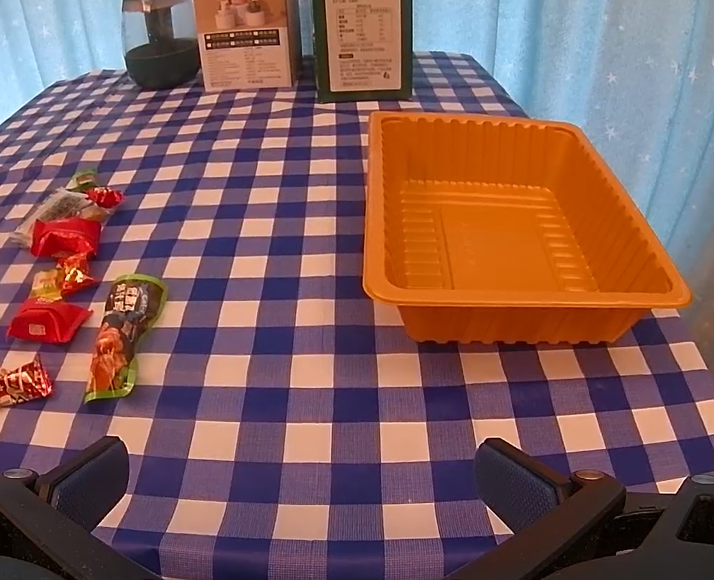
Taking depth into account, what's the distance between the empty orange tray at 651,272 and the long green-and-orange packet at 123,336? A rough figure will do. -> Looks like 37 cm.
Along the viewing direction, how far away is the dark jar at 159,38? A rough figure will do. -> It's roughly 74 cm from the lens.
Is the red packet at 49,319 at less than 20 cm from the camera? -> No
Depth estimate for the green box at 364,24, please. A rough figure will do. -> The green box at 364,24 sits about 62 cm away.
